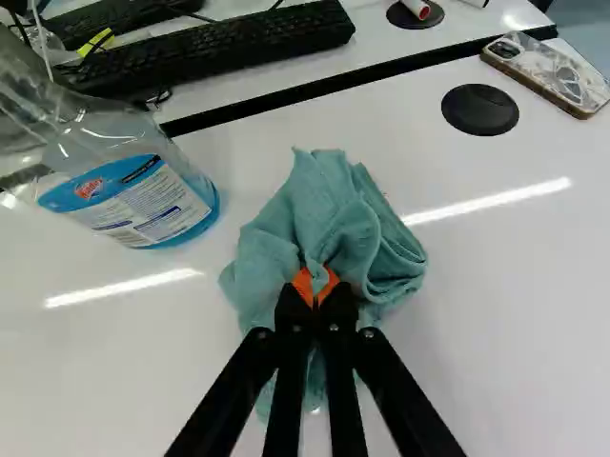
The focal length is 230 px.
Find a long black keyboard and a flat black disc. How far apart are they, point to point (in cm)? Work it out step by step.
Long black keyboard: pixel (210, 52), depth ≈ 33.0 cm
Flat black disc: pixel (478, 109), depth ≈ 27.9 cm
Offset across the image ≈ 37.4 cm
Depth offset = 33.0 - 27.9 = 5.1 cm
Straight-line distance = sqrt(offset across the image^2 + depth offset^2) = sqrt(37.4^2 + 5.1^2) = 37.7 cm
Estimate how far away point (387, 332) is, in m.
0.199
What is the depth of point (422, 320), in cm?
20.1
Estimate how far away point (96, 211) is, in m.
0.177
